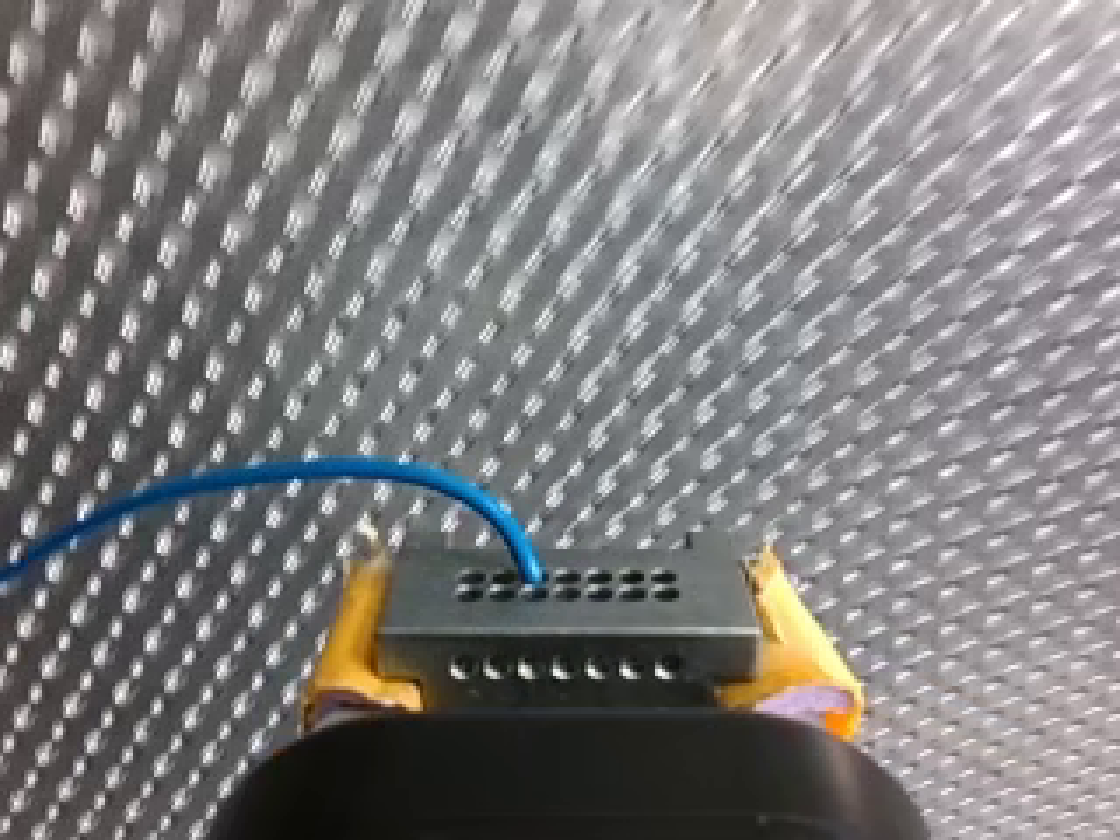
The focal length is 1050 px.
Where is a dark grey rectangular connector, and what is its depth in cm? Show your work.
Pixel: (635, 631)
Edges: (383, 621), (757, 621)
Span in the image = 757 - 383 = 374 px
Actual span ~ 4.1 cm
Distance from the camera = focal length * actual span / span in the image = 1050 * 4.1 / 374 = 11.5 cm
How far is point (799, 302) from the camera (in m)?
0.366
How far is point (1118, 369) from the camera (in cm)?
39.5
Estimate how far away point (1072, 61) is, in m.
0.334
